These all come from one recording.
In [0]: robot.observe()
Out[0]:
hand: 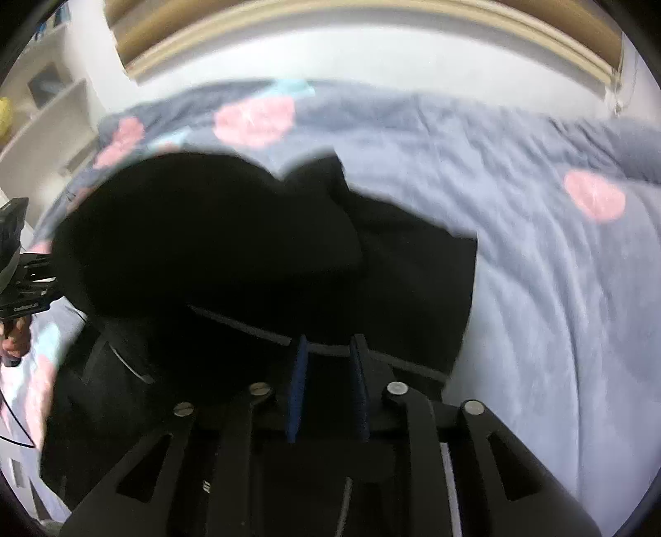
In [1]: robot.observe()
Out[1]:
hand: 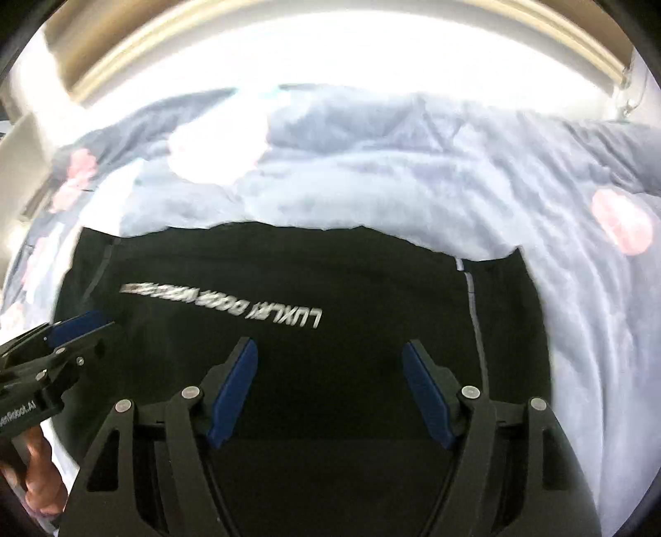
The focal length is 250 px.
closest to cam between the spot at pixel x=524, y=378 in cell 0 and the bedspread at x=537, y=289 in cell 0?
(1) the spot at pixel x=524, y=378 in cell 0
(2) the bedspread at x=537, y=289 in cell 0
1
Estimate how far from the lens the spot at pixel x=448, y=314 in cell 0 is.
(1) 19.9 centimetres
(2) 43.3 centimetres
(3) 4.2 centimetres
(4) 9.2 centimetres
1
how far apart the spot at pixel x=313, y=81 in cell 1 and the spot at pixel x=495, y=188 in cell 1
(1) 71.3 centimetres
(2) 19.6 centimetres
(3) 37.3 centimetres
3
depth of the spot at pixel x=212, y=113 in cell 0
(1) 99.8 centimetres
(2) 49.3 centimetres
2
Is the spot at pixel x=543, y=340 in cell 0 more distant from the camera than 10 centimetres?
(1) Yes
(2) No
1
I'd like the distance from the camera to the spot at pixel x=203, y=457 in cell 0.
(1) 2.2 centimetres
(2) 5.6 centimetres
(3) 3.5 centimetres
2
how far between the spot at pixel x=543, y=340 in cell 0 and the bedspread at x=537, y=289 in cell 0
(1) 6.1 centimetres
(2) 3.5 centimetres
1
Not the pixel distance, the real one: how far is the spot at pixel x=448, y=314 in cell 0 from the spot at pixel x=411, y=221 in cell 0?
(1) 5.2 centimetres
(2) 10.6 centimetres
2
